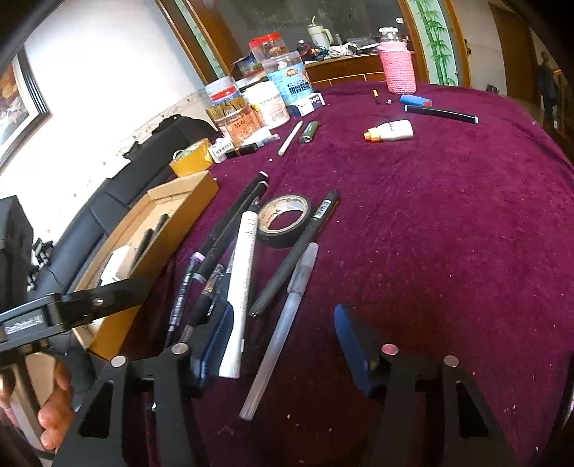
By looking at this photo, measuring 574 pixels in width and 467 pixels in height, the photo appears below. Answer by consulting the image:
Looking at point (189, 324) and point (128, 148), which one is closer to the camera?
point (189, 324)

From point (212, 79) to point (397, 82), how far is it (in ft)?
5.15

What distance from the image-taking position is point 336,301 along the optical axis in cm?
14.9

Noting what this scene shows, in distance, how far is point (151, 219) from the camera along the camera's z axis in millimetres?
379

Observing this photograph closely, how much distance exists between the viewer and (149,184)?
1.11 m

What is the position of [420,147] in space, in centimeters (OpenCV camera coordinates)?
(18.1, -13.1, 22.7)

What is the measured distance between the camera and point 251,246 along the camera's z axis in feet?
0.60

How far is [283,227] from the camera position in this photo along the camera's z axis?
22.1 centimetres

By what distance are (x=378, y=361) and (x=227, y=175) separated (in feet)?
1.22

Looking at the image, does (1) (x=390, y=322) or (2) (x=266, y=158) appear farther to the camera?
(2) (x=266, y=158)

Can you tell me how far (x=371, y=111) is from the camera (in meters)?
0.35

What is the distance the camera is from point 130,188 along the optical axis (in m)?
1.03

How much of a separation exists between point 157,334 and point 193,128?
5.183ft

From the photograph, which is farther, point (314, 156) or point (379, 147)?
point (314, 156)

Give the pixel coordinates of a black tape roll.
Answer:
(285, 221)

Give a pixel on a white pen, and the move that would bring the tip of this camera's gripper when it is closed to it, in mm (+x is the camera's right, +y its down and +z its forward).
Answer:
[241, 287], offset (-33, -6, 33)

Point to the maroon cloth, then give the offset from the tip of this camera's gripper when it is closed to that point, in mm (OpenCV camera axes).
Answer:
(448, 234), offset (133, -47, 14)

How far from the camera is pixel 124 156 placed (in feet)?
3.59

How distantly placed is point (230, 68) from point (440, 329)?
1.74 m

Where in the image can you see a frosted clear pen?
(280, 334)

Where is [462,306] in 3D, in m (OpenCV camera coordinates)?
(0.119, 0.039, 0.106)
